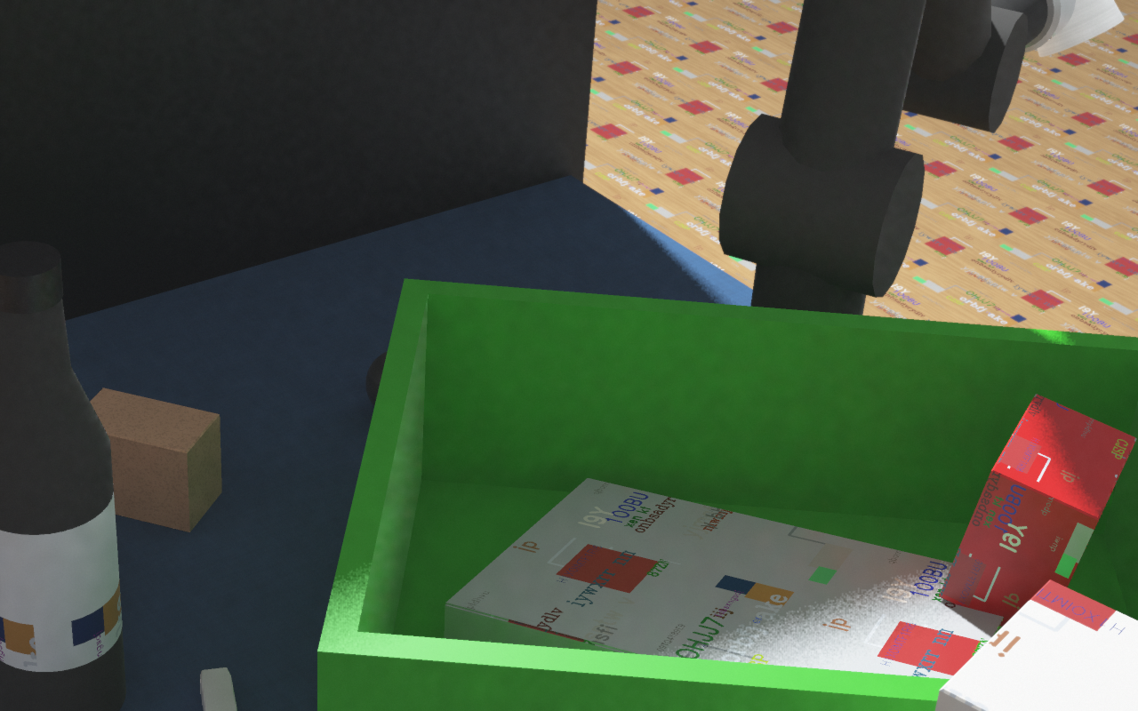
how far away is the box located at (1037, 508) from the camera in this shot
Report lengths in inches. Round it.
35
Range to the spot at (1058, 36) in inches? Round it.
60
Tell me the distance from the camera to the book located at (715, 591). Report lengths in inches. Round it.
37
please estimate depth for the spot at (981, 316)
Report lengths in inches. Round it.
126
